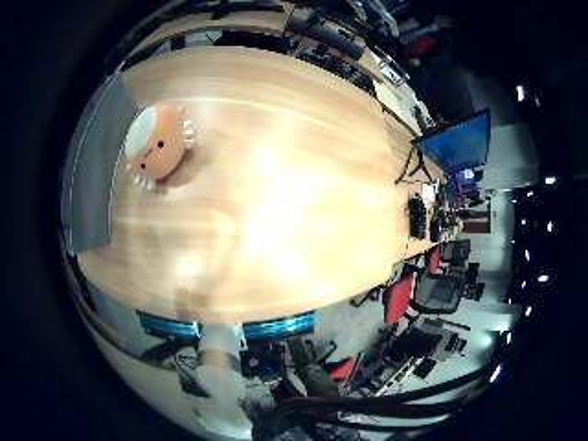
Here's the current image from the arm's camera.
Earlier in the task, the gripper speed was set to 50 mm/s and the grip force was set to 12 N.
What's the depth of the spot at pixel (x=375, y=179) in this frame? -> 40.6 centimeters
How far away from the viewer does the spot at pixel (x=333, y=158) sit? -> 34.2 centimeters
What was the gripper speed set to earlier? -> 50 mm/s
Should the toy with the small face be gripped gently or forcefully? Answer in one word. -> Gently
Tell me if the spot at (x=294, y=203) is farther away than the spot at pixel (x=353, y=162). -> no
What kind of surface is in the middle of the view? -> It is a light wooden tabletop.
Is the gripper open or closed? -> The gripper's fingers can't be made out clearly enough in this view to tell.
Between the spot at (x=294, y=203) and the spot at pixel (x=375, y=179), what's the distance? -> 28.2 centimeters
